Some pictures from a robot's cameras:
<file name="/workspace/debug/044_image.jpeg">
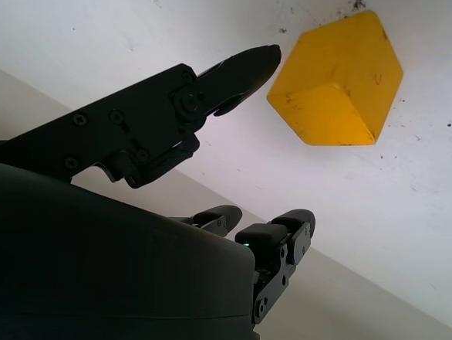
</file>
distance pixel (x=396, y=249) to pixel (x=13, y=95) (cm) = 86
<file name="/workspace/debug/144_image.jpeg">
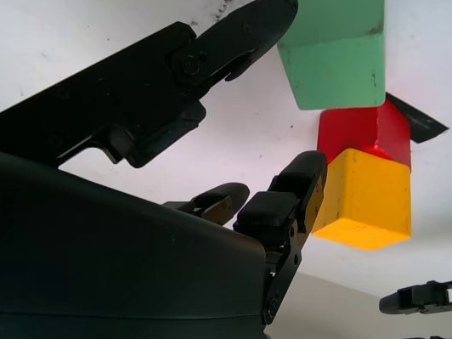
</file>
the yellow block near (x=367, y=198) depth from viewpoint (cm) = 19
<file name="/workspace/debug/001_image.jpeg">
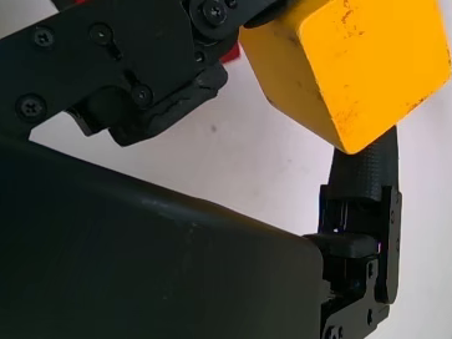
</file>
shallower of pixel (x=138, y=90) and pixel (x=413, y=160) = pixel (x=138, y=90)
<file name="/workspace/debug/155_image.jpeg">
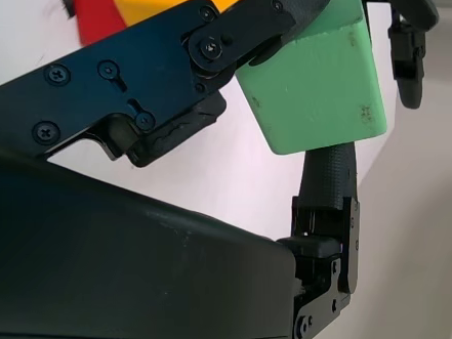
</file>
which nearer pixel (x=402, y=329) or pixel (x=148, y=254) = pixel (x=148, y=254)
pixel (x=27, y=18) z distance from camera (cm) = 22
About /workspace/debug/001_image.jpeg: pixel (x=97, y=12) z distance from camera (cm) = 8
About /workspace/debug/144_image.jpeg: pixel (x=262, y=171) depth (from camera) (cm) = 37
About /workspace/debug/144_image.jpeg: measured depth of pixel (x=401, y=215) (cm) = 19
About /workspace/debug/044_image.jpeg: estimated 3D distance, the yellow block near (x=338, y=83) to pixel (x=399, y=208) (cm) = 23
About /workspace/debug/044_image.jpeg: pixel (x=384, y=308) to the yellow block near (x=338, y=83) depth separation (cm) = 72
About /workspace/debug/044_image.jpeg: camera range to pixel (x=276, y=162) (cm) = 37
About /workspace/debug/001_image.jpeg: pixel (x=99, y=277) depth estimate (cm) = 6
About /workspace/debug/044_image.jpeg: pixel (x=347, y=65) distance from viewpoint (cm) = 14
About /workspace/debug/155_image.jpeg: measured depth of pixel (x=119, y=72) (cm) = 8
